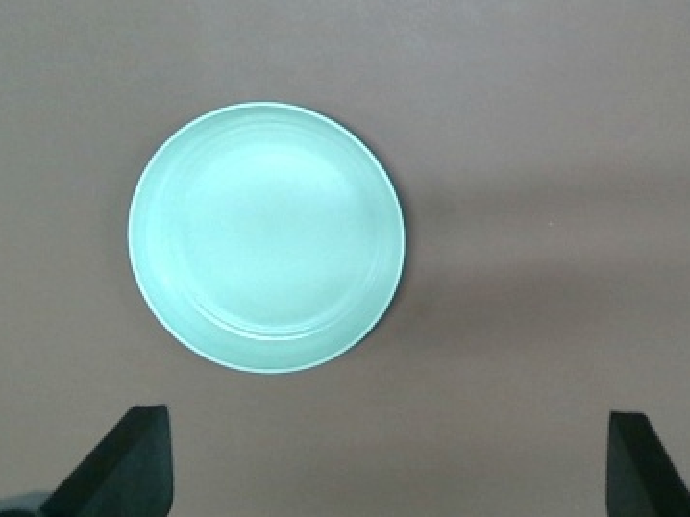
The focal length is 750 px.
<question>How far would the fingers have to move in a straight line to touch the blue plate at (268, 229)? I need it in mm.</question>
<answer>404 mm.</answer>
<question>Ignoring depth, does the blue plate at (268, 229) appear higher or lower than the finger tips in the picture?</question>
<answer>Higher.</answer>
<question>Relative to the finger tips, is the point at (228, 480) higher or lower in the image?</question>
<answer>Lower.</answer>
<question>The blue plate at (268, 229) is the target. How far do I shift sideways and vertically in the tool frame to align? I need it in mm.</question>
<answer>Left 116 mm, down 39 mm.</answer>
